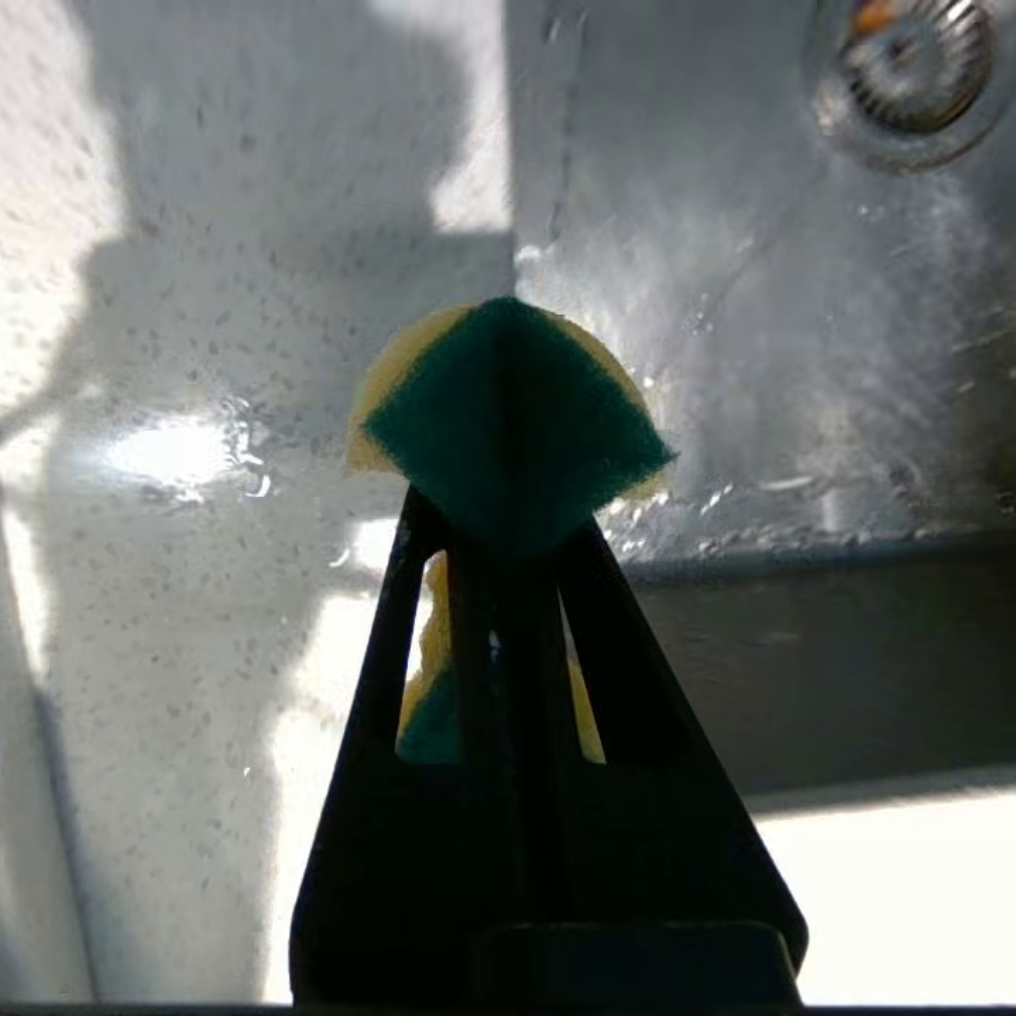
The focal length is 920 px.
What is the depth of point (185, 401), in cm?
28.3
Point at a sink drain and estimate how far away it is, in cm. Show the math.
Position in the image: (909, 65)
Opposite edges: (812, 84), (1009, 84)
Span in pixels = 1009 - 812 = 197 px
Real span ≈ 11.1 cm
Distance from the camera = focal length · real span / span in pixels = 920 · 11.1 / 197 = 51.8 cm
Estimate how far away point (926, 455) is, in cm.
52.4
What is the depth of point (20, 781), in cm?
28.0
